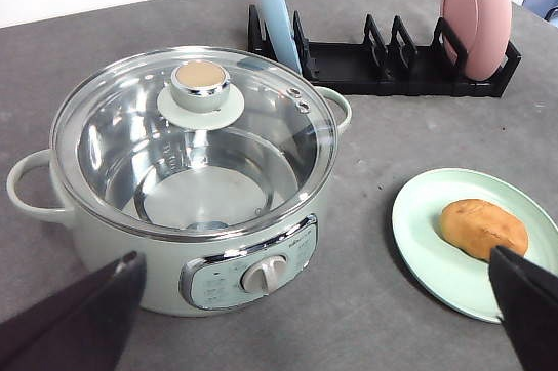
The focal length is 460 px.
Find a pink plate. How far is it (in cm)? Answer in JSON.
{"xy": [476, 5], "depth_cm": 65.1}
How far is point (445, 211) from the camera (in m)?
0.536
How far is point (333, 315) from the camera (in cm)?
45.6
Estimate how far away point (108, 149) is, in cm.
44.7
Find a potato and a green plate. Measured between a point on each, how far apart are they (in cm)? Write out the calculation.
Potato: at (476, 225), depth: about 50.3 cm
Green plate: at (455, 277), depth: about 50.6 cm
Offset in the image plane: about 6.0 cm
Depth offset = 50.6 - 50.3 = 0.3 cm
Total distance = sqrt(offset in the image plane^2 + depth offset^2) = sqrt(6.0^2 + 0.3^2) = 6.0 cm
